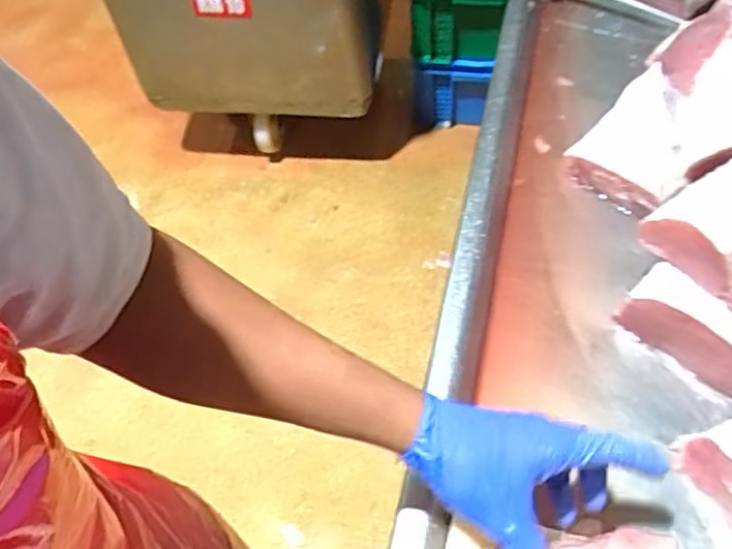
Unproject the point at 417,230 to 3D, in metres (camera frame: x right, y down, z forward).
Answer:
(0.138, -0.124, 1.749)

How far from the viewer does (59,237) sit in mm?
295

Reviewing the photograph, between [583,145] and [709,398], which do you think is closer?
[709,398]

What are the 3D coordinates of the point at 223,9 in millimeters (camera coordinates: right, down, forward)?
(-336, -624, 1470)

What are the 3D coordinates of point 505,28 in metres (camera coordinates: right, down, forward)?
(0.185, -0.327, 0.830)

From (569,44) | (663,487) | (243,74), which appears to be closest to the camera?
(663,487)

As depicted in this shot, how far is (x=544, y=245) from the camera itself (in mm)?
680

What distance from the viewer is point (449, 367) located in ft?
1.91

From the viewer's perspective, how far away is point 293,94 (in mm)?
1657

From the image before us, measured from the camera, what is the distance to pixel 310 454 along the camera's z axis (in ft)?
4.75

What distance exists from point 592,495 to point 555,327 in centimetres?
18.3

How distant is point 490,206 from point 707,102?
23.9cm

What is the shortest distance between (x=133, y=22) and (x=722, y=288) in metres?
1.45

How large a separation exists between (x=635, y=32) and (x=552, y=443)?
67.9 cm

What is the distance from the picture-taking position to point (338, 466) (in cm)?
143.4

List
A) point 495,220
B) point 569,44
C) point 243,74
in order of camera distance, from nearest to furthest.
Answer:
point 495,220, point 569,44, point 243,74

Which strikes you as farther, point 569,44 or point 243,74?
point 243,74

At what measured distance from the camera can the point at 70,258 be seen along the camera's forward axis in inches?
11.96

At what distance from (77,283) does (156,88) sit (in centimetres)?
148.5

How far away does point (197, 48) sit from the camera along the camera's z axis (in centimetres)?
156.1

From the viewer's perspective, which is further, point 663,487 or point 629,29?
point 629,29

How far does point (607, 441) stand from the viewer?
1.399 feet

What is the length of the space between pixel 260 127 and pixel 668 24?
1212 mm
